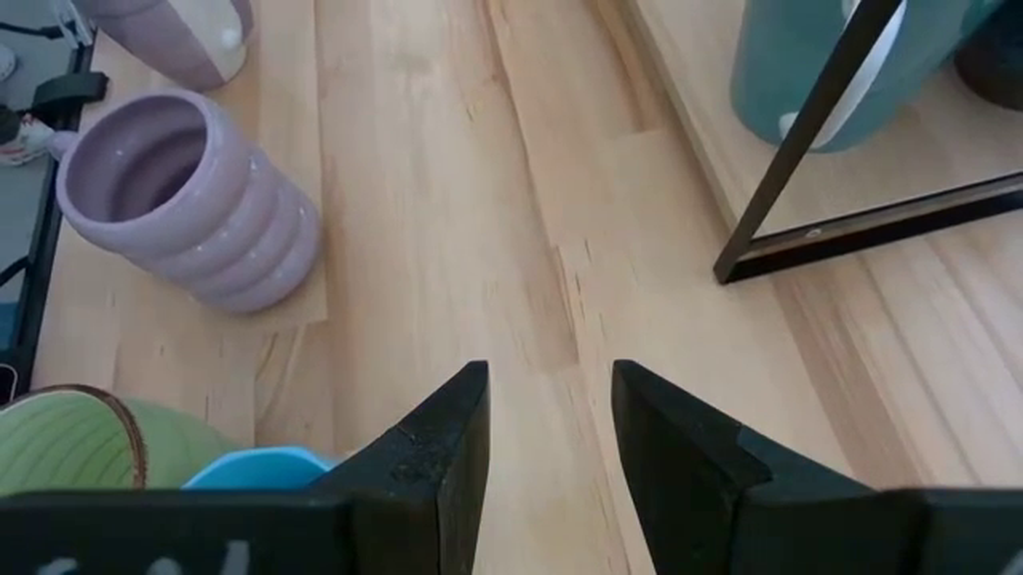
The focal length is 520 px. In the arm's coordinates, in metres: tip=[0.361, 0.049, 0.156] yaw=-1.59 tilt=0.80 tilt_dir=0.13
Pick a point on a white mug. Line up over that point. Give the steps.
White mug: at (772, 80)
Spot straight below the gripper: (580, 468)
Offset right in the picture ~ 0.098 m
Offset up in the picture ~ 0.159 m
Picture right, in the arm's axes = (cos(yaw), sin(yaw)) = (cos(-1.59), sin(-1.59)) = (-0.019, -1.000)
Picture up, in the arm's axes = (-sin(yaw), cos(yaw)) = (1.000, -0.019)
Move = offset right * picture right + offset up * picture up = 0.098 * (-0.019, -1.000) + 0.159 * (1.000, -0.019) = (0.157, -0.101) m
New position = tip + move = (0.361, 0.049) + (0.157, -0.101) = (0.518, -0.052) m
Distance to move = sqrt(0.157**2 + (-0.101)**2) = 0.187 m
Already lined up (within 0.02 m)? 0.187 >= 0.02, so no
